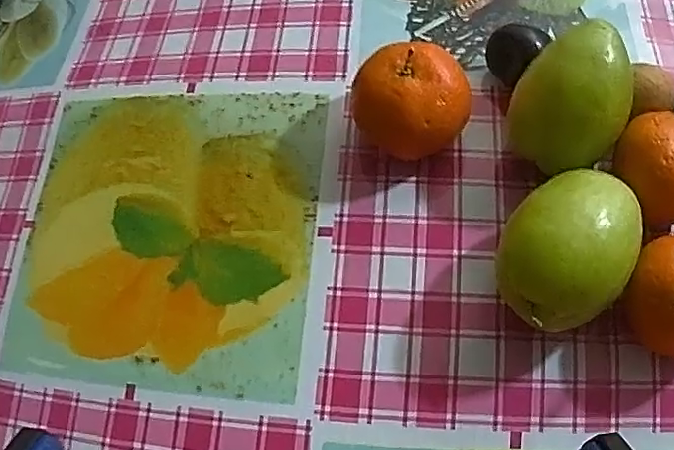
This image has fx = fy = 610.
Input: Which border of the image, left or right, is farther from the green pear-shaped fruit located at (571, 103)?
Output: left
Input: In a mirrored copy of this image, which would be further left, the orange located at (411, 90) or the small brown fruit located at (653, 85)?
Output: the small brown fruit
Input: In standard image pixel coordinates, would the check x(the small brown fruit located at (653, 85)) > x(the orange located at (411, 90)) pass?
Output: yes
